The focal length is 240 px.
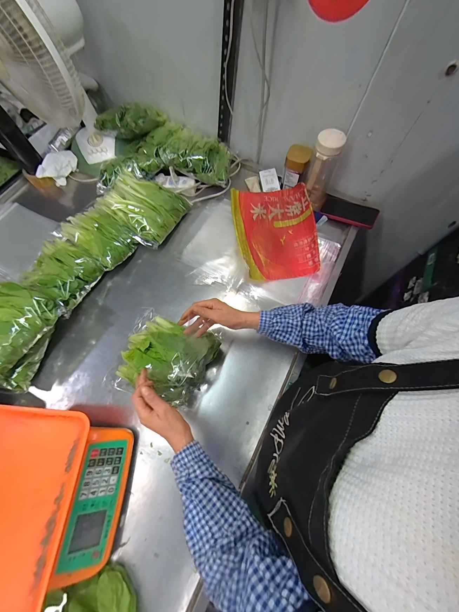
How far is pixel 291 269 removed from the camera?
0.647 meters

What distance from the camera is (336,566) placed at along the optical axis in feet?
0.621

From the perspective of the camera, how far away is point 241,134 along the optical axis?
703mm

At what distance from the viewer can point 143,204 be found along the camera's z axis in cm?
64.8

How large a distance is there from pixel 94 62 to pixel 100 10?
0.155 meters

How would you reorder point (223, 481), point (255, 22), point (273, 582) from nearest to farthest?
point (273, 582) → point (223, 481) → point (255, 22)

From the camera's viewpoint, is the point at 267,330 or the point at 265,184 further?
the point at 265,184

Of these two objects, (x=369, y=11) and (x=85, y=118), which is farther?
(x=85, y=118)

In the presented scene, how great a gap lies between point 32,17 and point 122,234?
0.415 m

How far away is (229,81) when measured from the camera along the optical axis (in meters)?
0.603

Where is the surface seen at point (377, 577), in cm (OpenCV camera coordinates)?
(10.5, 19.2, 16.7)

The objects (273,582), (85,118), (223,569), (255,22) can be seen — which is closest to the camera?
(273,582)

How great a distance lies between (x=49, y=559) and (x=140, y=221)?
674mm

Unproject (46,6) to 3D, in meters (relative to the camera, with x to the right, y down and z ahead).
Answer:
(-0.440, -0.721, 0.566)

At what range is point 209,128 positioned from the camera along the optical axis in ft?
2.431

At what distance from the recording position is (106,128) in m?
0.737

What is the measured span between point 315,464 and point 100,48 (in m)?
1.162

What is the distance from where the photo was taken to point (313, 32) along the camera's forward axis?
0.498m

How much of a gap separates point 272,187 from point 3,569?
0.953 metres

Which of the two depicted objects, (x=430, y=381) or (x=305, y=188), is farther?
(x=305, y=188)

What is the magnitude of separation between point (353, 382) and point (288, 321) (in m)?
0.217

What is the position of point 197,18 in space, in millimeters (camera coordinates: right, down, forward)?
(-75, -661, 540)

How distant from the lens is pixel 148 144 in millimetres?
735
